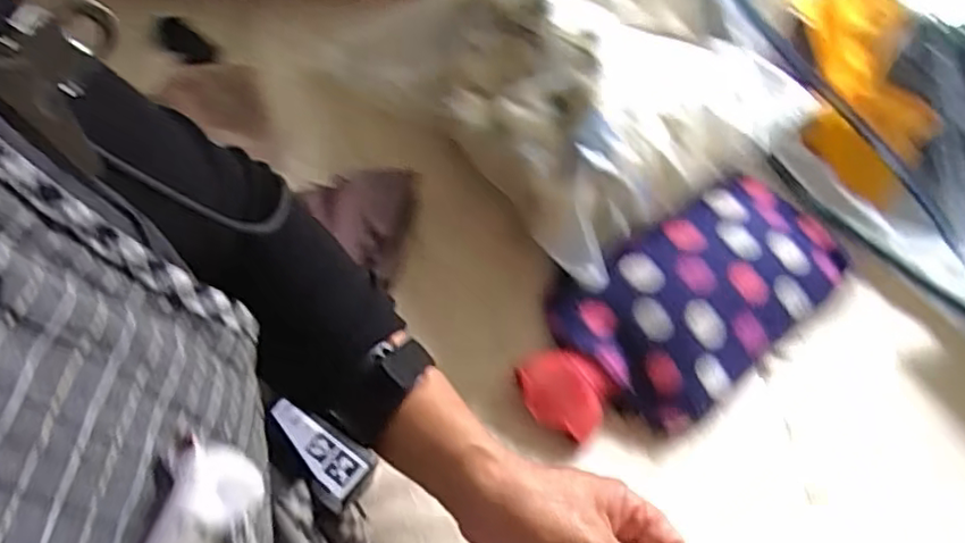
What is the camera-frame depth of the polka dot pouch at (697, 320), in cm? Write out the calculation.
Edges: (615, 406), (812, 217)
Actual span parallel to the image plane ≈ 23.6 cm
Span in the image = √((812 − 615)² + (406 − 217)²) = 273 px
Focal length ≈ 710 px
Distance = focal length × actual span / span in the image = 710 × 23.6 / 273 = 61.4 cm
